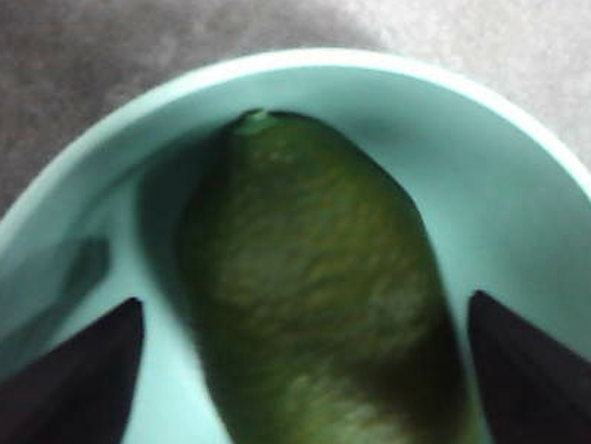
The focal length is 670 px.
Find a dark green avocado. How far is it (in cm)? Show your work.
Location: (320, 298)
Opposite edges: (199, 348), (441, 283)
Span in pixels = √((441 − 199)² + (348 − 283)²) = 251 px
Actual span ≈ 4.5 cm
Distance from the camera = focal length × actual span ÷ span in pixels = 670 × 4.5 ÷ 251 = 12.0 cm
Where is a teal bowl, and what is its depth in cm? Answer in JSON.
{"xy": [541, 196], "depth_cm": 12.7}
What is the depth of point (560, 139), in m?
0.179
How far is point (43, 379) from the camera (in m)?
0.091
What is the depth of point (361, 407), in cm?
10.8
